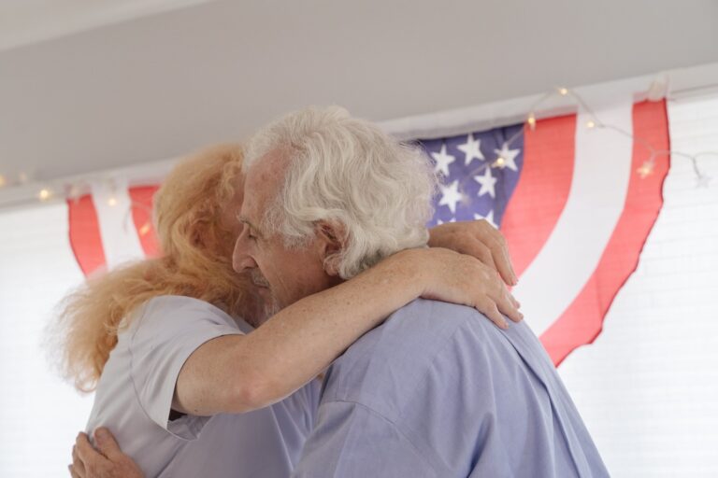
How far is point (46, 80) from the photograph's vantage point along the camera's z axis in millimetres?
3105

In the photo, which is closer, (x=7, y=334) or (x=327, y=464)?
(x=327, y=464)

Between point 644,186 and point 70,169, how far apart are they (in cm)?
209

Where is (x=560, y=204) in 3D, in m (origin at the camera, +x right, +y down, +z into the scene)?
(0.60, -0.10, 2.30)

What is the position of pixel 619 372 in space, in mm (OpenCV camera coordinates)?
(749, 383, 2232)

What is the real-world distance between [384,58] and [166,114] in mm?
874

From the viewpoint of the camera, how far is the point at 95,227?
9.38ft

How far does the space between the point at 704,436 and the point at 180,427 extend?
157 cm

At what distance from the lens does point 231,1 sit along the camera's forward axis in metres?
2.86

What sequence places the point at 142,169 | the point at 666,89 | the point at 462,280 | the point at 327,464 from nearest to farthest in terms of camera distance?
1. the point at 327,464
2. the point at 462,280
3. the point at 666,89
4. the point at 142,169

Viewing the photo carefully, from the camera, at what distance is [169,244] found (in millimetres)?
1554

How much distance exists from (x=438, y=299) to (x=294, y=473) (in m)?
0.31

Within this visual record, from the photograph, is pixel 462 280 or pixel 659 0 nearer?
pixel 462 280

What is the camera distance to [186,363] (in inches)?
43.9

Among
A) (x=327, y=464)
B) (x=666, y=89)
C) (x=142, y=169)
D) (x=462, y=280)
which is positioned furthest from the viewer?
(x=142, y=169)

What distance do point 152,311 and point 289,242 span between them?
31cm

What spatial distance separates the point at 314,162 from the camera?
3.70 ft

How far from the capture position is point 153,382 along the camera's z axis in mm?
1170

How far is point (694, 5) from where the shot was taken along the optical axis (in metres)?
2.29

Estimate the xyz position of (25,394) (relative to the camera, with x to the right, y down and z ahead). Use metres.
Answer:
(-1.30, 0.61, 3.02)

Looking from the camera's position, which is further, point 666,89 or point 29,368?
point 29,368

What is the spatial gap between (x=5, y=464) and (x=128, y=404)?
2069 millimetres

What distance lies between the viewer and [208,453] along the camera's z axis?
4.39 ft
